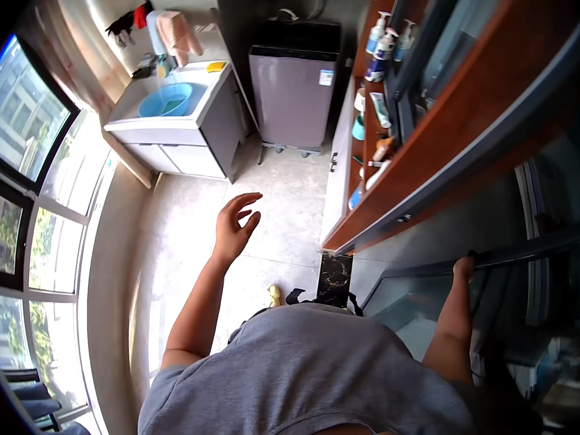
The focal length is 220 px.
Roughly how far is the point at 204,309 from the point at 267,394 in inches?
8.97

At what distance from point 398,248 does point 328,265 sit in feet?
1.71

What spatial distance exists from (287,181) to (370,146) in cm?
107.6

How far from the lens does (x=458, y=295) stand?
0.41 meters

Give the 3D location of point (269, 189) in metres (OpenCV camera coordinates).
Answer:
(-0.158, -0.211, 1.683)

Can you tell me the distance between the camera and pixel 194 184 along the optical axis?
5.430 feet

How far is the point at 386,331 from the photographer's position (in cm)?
29.3

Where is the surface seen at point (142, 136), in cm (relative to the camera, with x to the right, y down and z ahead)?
(-94.0, -50.2, 111.4)

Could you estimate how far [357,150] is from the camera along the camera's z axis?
0.86m

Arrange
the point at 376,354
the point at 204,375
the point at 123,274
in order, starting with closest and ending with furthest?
1. the point at 204,375
2. the point at 376,354
3. the point at 123,274

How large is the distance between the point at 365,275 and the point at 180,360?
1323 millimetres

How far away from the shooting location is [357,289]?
138.2cm

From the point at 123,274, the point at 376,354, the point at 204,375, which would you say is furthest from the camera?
the point at 123,274

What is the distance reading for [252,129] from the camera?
1785 millimetres

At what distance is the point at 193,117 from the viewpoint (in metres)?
0.92

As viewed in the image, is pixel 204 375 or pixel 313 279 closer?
pixel 204 375

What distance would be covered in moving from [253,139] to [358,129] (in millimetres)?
1184

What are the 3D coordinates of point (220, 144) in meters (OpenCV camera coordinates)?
(-0.432, -0.442, 1.263)

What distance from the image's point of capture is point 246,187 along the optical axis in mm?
1664

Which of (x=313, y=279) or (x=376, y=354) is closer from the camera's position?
(x=376, y=354)

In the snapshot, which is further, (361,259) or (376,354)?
(361,259)

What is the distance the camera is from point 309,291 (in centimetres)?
139.5

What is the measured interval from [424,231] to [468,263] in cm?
104.3
